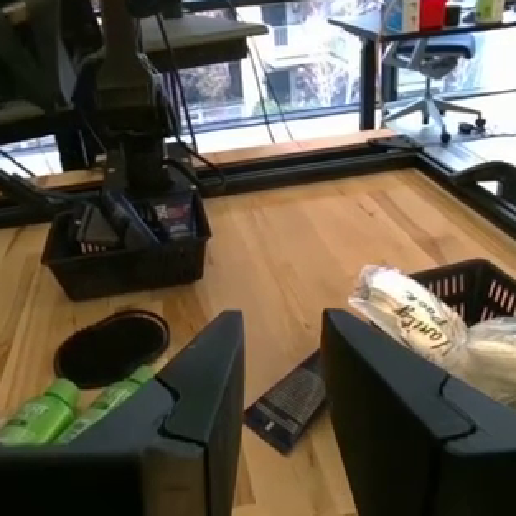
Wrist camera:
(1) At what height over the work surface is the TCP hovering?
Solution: I'd estimate 21.3 cm.
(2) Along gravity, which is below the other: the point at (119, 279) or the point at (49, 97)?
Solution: It's the point at (119, 279).
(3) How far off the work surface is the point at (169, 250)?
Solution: Its height is 4.3 cm.
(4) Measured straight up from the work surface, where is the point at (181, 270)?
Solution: Its height is 1.7 cm.
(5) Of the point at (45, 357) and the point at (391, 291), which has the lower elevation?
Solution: The point at (45, 357) is lower.
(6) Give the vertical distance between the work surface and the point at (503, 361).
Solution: It's 7.5 cm up.
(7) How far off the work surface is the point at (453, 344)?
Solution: Its height is 6.3 cm.
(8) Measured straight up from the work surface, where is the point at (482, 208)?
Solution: It's 0.0 cm up.
